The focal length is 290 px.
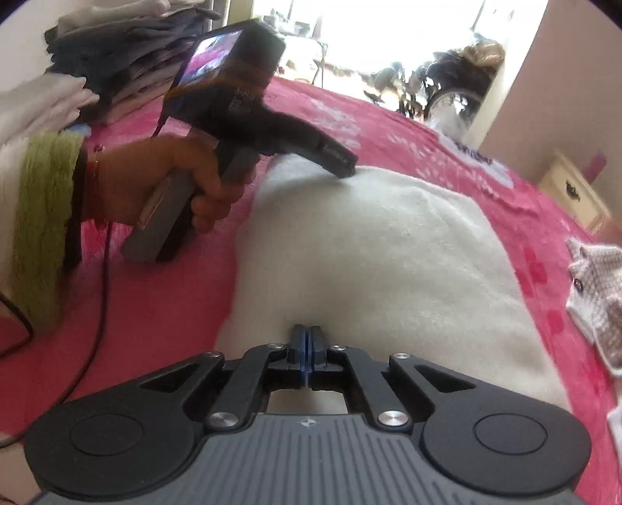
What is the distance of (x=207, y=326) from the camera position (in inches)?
7.34

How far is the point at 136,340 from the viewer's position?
0.167 meters

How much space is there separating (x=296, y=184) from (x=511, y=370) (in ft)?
0.660

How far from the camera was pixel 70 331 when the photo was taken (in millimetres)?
155

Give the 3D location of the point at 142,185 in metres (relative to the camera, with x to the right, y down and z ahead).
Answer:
(-0.119, -0.059, 0.179)

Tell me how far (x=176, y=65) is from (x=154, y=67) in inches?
2.09

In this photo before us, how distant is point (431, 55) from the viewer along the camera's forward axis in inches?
55.31

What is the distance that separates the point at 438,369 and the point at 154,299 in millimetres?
187

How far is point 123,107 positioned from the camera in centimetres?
32.2

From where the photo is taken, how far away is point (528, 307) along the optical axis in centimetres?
28.2

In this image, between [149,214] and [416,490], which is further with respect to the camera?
[149,214]

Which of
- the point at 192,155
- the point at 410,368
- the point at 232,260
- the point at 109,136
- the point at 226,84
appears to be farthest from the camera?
the point at 109,136

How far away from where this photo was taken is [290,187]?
0.725 feet

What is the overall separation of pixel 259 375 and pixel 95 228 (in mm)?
232

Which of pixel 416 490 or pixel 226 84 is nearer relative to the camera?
pixel 416 490

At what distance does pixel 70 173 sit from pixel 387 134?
17.73 inches

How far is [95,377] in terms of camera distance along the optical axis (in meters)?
0.143

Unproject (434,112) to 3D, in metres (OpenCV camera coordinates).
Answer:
(0.810, -0.999, 1.551)

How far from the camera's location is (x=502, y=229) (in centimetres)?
36.7

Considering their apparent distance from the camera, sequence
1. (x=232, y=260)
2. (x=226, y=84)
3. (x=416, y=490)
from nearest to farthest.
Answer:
(x=416, y=490) → (x=226, y=84) → (x=232, y=260)

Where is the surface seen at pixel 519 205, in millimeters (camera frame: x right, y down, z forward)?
(395, -116, 430)

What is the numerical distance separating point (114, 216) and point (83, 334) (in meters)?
0.092

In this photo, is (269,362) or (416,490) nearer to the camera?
(416,490)
